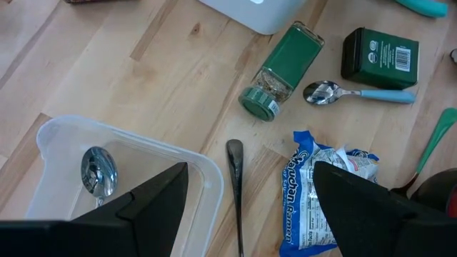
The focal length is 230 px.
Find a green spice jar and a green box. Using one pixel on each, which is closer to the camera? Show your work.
Green spice jar: pixel (276, 79), depth ~ 23.5 cm
Green box: pixel (380, 61), depth ~ 27.2 cm
Compare the depths: 23.5 < 27.2
Closer: green spice jar
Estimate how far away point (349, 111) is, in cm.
29.1
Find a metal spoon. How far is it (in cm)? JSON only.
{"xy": [323, 92], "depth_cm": 27.6}
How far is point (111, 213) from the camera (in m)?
0.061
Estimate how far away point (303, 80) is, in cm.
28.6
